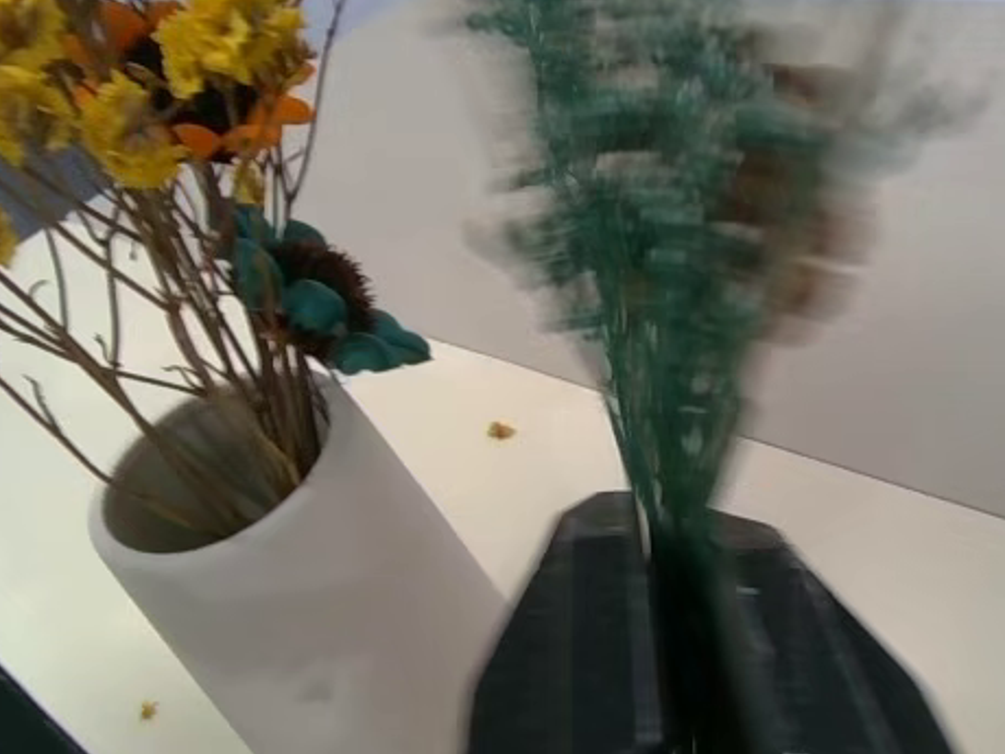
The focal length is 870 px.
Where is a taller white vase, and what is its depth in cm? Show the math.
Position in the image: (337, 623)
Opposite edges: (223, 712), (454, 532)
Apparent size = √((454 − 223)² + (712 − 532)²) = 293 px
Physical size ≈ 6.9 cm
Distance = focal length × physical size ÷ apparent size = 870 × 6.9 ÷ 293 = 20.5 cm
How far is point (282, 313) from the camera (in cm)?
17.1
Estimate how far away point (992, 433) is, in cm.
32.2
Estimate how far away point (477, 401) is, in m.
0.389
